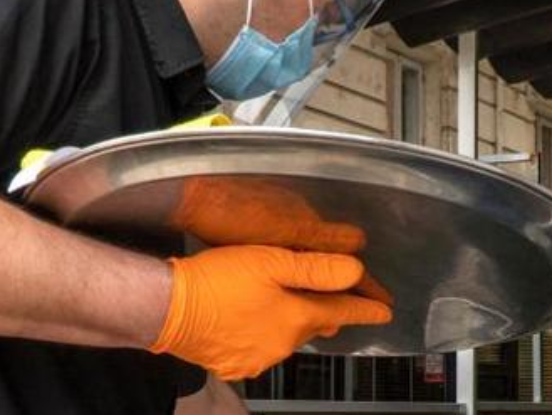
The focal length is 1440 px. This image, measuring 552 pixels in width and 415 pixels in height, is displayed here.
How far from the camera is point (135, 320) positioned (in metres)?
1.29

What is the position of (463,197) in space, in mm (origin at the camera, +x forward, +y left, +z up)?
(1359, -178, 9)

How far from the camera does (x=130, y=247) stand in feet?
4.66

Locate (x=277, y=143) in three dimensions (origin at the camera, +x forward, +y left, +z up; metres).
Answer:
(1.24, 0.00, 0.05)

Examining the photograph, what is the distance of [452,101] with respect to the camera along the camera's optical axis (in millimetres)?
18845

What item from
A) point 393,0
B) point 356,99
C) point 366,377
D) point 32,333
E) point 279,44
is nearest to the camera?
point 32,333

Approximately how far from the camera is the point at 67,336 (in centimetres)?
126

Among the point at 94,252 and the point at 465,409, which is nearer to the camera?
the point at 94,252

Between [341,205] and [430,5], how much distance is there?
17.0ft

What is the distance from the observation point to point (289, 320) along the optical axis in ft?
4.64

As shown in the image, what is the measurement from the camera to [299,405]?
19.1ft

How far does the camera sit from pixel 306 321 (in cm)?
144

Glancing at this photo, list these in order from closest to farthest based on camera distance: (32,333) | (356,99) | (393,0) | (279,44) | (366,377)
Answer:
(32,333)
(279,44)
(393,0)
(366,377)
(356,99)

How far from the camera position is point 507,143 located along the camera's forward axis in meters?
20.4

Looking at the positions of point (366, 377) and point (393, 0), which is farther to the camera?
point (366, 377)

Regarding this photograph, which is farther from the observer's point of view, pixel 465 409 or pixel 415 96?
pixel 415 96

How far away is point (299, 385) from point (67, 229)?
832cm

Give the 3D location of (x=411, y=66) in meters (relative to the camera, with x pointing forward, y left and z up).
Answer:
(18.29, -1.72, 1.79)

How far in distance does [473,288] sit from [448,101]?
17.2 metres

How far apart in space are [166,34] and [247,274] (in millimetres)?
283

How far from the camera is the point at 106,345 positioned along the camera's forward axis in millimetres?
1297

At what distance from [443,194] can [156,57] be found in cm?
35

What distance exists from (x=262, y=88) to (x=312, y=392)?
8.47 meters
